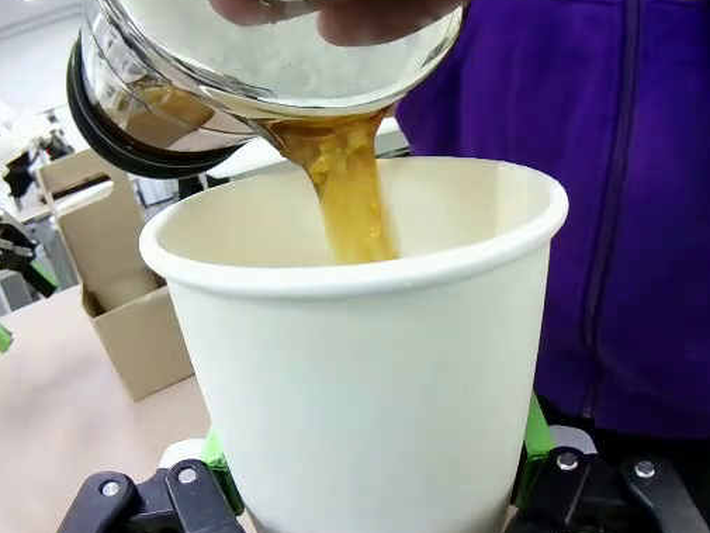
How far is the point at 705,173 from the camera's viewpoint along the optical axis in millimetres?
201

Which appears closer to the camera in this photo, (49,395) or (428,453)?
(428,453)

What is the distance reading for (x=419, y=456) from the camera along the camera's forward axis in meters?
0.076

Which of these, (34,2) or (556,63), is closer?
(556,63)

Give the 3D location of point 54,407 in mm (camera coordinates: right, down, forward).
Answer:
(-302, 143, 442)

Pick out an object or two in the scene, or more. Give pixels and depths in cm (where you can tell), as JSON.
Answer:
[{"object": "tall white cup", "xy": [362, 376]}, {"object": "brown cardboard carrier", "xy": [123, 276], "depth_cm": 47.9}, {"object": "brown drink", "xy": [347, 191]}, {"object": "clear glass pitcher", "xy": [248, 38]}]

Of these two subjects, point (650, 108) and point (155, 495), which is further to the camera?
point (650, 108)

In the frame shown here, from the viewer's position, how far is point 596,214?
0.249 meters

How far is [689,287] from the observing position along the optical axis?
228mm

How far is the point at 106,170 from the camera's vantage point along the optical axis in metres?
0.452

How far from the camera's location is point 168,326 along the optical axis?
430mm

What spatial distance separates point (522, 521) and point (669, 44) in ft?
0.722

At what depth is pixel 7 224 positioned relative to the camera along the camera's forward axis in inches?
17.00

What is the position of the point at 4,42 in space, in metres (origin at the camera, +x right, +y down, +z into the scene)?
(-4.060, -2.589, 4.565)

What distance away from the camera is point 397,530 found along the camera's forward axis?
83 mm

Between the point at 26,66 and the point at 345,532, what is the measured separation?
6.494 m

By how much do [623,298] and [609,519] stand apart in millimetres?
198

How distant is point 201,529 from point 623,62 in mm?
252
